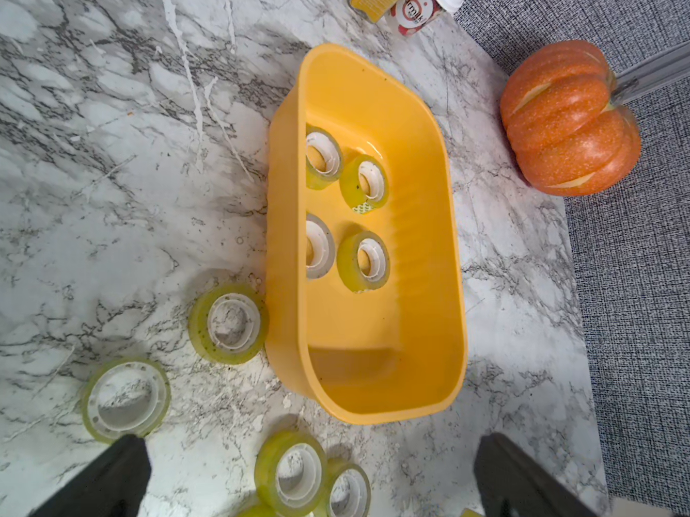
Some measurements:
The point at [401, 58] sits 42 centimeters from the camera.
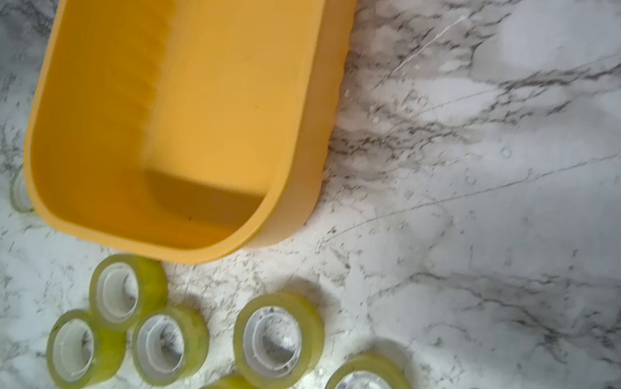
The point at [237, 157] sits 23 centimeters from the camera.
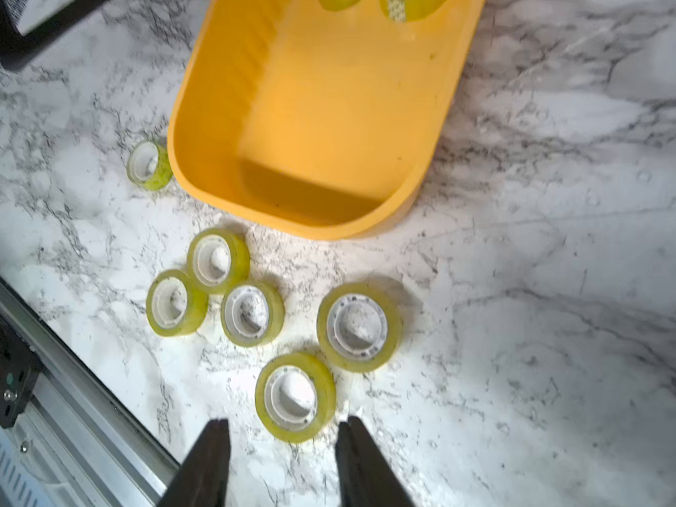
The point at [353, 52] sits 25 centimeters from the camera.
